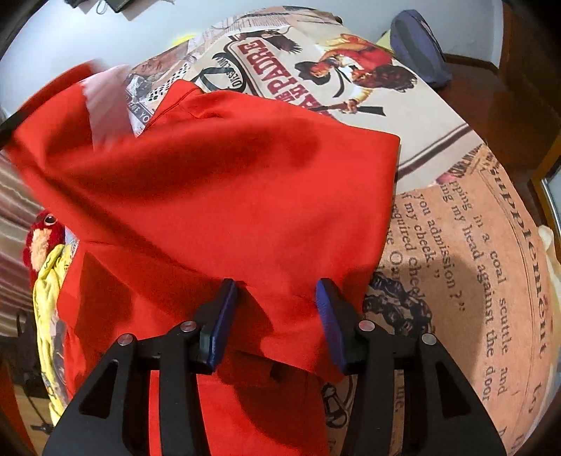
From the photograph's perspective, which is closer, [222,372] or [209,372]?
[209,372]

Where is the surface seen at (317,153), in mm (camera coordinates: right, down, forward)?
(33, -59, 149)

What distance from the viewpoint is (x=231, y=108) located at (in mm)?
192

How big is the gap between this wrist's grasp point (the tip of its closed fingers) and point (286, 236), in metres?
0.034

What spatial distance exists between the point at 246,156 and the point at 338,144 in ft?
0.232

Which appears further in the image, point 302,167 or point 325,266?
point 302,167

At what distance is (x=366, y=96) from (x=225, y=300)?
0.240m

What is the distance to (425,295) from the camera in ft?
0.307

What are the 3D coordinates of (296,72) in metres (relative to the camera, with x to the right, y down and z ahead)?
(0.031, -0.212, 0.224)

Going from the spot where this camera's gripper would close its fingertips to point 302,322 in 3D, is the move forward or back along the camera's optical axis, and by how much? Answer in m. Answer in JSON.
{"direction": "back", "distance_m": 0.020}

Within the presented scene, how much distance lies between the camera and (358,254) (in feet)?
0.382

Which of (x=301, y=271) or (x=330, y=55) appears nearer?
(x=301, y=271)

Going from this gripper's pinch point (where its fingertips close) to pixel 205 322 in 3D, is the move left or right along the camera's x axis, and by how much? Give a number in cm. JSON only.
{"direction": "left", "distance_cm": 2.9}

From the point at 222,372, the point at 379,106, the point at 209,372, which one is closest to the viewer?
the point at 209,372

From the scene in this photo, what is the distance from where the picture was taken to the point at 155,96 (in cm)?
34.2

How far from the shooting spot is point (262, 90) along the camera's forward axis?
23.1 centimetres

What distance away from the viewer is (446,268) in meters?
0.093

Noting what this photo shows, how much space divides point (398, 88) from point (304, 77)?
118 millimetres

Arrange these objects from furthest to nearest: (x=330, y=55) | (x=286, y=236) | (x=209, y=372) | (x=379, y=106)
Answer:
(x=330, y=55)
(x=379, y=106)
(x=286, y=236)
(x=209, y=372)

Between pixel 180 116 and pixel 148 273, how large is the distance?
19.4cm

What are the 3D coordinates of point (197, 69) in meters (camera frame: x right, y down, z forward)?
(-0.122, -0.262, 0.257)

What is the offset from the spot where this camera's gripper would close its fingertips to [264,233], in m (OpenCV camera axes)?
(-0.007, -0.036, 0.005)

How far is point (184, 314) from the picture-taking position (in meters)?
0.112

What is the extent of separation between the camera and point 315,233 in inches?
5.04

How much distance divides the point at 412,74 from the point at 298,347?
324 millimetres

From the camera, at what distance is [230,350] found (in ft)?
0.341
